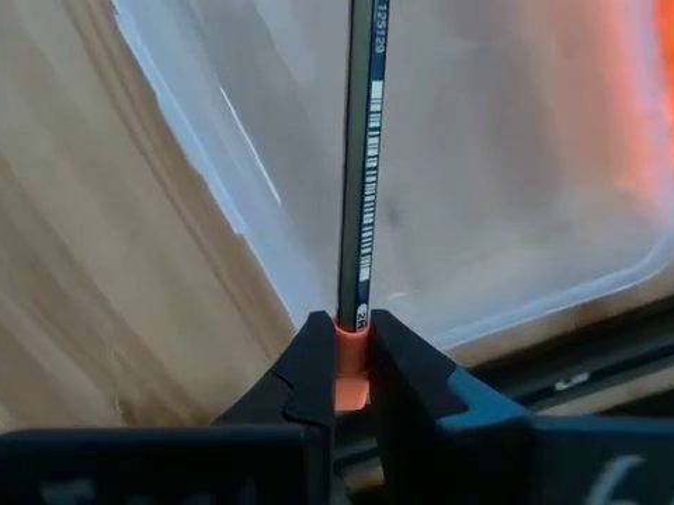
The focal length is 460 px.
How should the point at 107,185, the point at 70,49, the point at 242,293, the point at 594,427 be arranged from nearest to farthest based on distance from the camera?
the point at 594,427, the point at 70,49, the point at 107,185, the point at 242,293

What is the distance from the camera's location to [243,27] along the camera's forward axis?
0.156m

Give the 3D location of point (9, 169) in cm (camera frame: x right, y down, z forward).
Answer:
(-12.9, -3.3, 17.0)

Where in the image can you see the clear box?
(510, 183)

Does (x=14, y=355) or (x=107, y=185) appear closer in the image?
(x=107, y=185)

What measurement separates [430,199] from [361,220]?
0.106 m

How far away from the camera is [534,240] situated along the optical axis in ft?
0.648

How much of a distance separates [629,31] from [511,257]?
0.091 metres

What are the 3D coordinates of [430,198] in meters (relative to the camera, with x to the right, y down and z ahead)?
(0.037, -0.022, 0.187)

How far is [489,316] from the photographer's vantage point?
211 millimetres

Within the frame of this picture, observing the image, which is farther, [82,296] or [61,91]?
[82,296]

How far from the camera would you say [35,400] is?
21.5 centimetres

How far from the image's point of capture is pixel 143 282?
0.635 feet

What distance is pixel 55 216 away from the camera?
0.179 m

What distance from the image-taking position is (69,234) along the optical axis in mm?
182

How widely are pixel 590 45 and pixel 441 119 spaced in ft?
0.185

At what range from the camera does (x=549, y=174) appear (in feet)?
0.610

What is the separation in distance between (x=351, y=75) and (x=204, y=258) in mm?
130
